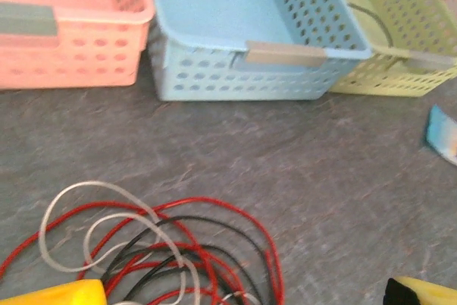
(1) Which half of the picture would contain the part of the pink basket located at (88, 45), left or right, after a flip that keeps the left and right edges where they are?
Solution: Left.
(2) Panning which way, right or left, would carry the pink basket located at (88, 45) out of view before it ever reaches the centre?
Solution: Right.
